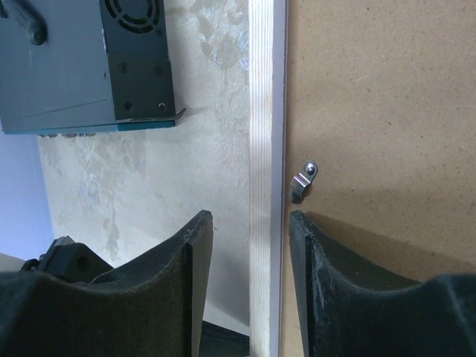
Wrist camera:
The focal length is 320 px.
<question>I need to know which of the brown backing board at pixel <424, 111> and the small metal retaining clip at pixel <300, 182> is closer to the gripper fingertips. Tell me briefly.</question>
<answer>The small metal retaining clip sits closer.</answer>
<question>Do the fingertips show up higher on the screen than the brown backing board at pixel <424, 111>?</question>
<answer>No.</answer>
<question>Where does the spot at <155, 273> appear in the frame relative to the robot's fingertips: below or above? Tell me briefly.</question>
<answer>The spot at <155, 273> appears below the robot's fingertips in the frame.</answer>
